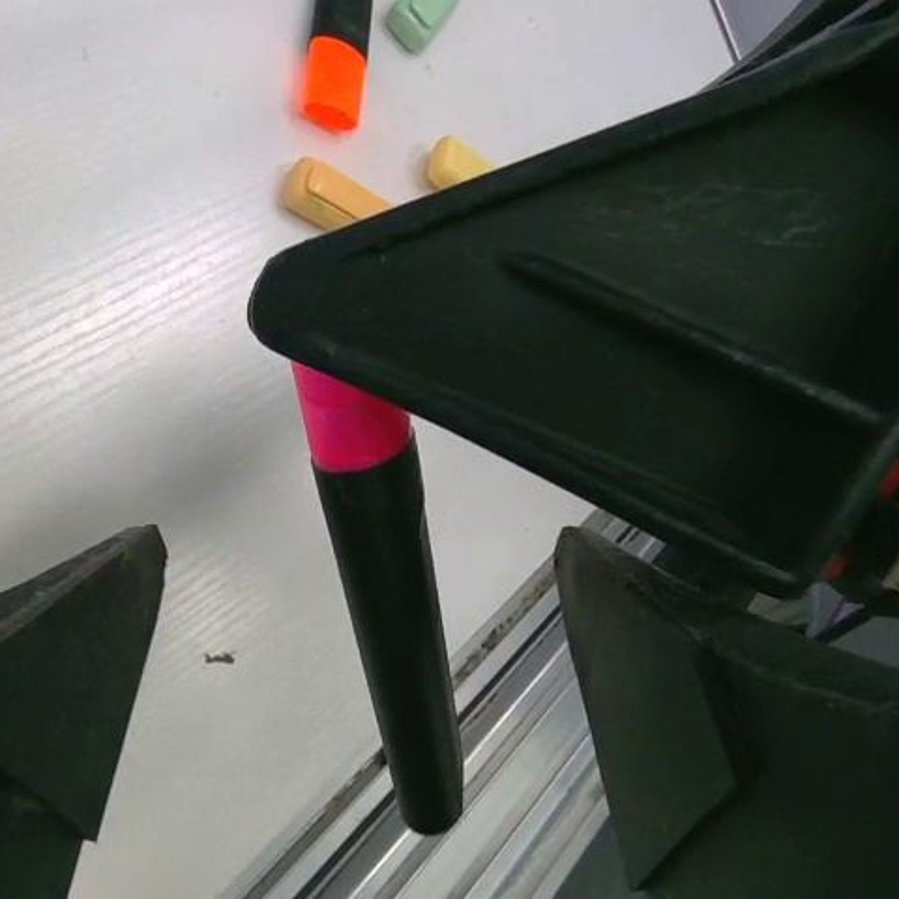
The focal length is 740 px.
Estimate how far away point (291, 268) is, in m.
0.098
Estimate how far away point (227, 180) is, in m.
0.293
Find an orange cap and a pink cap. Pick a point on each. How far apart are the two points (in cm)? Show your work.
Orange cap: at (334, 85), depth: about 30.8 cm
Pink cap: at (358, 431), depth: about 11.3 cm
Gap across the image: about 15.5 cm
Depth gap = 30.8 - 11.3 = 19.5 cm
Total distance = sqrt(gap across the image^2 + depth gap^2) = sqrt(15.5^2 + 19.5^2) = 24.9 cm
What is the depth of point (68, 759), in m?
0.106
